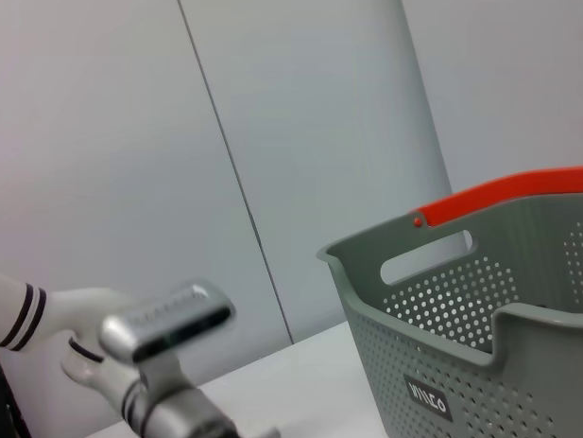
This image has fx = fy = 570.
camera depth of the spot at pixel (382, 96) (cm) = 94.1
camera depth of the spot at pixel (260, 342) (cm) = 91.5
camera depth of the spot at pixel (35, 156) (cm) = 78.5
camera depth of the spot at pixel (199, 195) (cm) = 86.2
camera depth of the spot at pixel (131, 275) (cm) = 83.9
